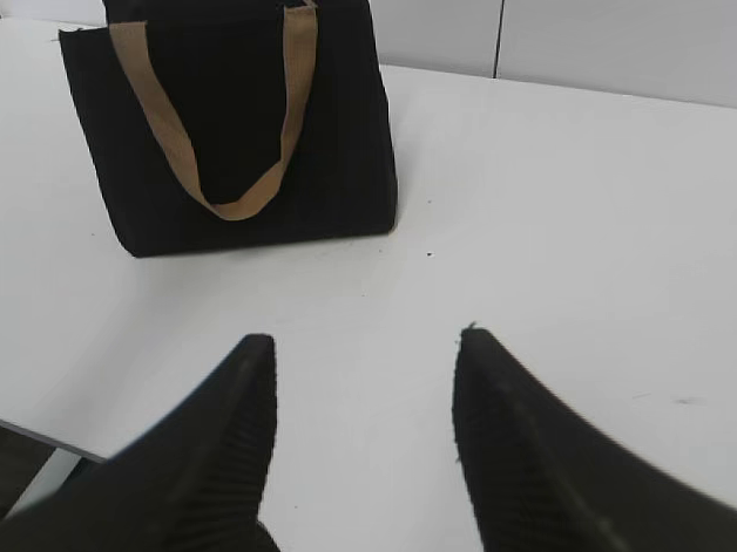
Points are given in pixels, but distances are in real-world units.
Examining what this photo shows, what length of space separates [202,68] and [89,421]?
26.4cm

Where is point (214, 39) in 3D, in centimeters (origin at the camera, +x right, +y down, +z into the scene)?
(-11.0, -16.9, 40.7)

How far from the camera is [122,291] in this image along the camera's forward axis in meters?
0.492

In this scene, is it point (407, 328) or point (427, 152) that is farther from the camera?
point (427, 152)

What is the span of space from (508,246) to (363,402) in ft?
0.613

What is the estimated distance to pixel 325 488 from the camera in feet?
1.196

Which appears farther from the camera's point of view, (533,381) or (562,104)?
(562,104)

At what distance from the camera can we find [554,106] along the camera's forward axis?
0.619 m

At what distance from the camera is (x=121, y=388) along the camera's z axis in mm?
427

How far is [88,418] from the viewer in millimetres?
413

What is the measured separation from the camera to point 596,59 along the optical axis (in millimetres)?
625

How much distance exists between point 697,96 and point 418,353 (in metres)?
0.443

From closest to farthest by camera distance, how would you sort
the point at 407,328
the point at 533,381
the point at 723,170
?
1. the point at 533,381
2. the point at 407,328
3. the point at 723,170

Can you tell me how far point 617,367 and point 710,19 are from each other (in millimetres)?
384

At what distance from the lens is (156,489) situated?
69 mm

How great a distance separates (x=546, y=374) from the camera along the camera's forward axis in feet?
1.322

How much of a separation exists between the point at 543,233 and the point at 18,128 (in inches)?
24.02

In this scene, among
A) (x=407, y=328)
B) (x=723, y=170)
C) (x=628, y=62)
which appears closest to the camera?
(x=407, y=328)

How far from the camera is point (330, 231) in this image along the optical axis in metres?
0.500

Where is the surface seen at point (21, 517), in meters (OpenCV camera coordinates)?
(-0.037, 0.026, 0.064)

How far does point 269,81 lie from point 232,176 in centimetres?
8.5

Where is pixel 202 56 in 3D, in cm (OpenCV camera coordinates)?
(-12.0, -15.9, 41.4)

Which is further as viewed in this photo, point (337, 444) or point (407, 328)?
point (407, 328)
